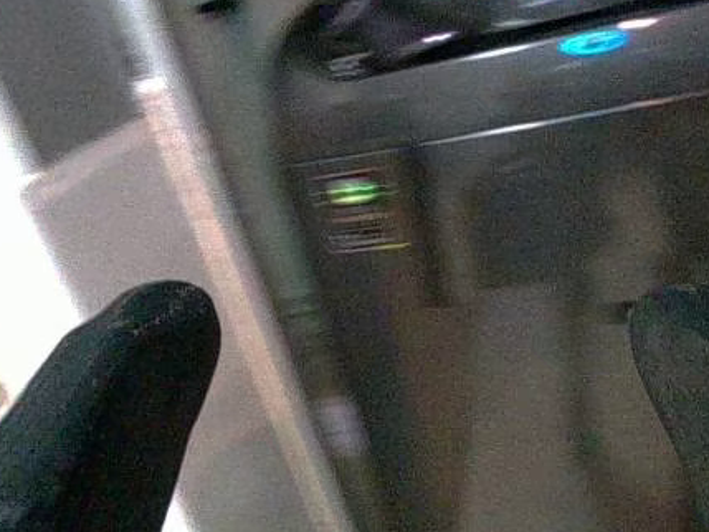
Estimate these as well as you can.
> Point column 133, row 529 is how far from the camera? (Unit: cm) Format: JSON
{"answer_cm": 7.4}
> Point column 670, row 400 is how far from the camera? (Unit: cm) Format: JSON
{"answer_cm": 9.1}
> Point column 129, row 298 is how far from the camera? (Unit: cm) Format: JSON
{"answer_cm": 8.6}
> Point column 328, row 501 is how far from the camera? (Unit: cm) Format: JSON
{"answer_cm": 55.8}
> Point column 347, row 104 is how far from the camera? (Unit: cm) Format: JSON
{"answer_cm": 44.5}
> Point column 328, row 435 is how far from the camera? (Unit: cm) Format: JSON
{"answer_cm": 55.5}
